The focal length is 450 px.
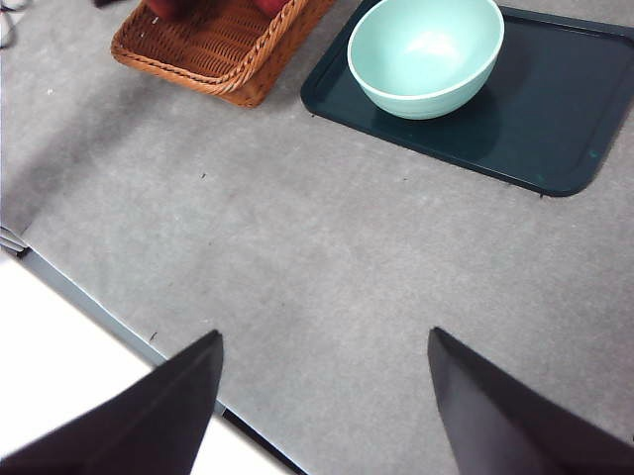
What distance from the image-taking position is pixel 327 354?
0.330 m

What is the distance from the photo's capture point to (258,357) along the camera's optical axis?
34.5 cm

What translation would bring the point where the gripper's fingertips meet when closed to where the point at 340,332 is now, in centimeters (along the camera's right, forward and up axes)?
(1.1, 21.0, -4.2)

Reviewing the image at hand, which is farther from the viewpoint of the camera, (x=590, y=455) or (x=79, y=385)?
(x=79, y=385)

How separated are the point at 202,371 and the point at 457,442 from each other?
6.1 centimetres

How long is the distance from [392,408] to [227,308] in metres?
0.155

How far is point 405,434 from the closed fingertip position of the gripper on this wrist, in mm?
204

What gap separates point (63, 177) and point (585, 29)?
535 mm

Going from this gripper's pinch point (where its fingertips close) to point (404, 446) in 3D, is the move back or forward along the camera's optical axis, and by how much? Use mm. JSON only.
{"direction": "forward", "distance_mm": 167}

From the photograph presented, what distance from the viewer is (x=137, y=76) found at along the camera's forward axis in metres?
0.537

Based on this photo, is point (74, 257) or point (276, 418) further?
point (74, 257)

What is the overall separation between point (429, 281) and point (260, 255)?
143 millimetres

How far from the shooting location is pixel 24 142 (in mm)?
551

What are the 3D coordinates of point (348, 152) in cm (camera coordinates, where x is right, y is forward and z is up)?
(2.1, 40.0, 7.5)

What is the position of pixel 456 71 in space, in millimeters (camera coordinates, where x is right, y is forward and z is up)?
(114, 391, 144)

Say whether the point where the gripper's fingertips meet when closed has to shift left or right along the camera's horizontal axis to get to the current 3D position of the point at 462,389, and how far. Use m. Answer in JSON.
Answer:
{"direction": "right", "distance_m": 0.029}

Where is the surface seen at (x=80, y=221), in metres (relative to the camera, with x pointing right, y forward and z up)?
(-0.253, 0.465, 0.016)

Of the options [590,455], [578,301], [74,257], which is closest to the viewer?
[590,455]

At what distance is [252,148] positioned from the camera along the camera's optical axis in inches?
17.14

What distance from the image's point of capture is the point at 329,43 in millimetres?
466

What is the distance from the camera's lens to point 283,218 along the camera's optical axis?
390 mm

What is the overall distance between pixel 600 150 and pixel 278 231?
0.254 metres

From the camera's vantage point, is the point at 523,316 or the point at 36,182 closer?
the point at 523,316

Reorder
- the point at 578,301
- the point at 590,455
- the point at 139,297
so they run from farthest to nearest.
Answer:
1. the point at 139,297
2. the point at 578,301
3. the point at 590,455

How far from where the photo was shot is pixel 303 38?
46.9 centimetres

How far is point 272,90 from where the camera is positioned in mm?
461

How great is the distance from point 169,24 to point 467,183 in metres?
0.382
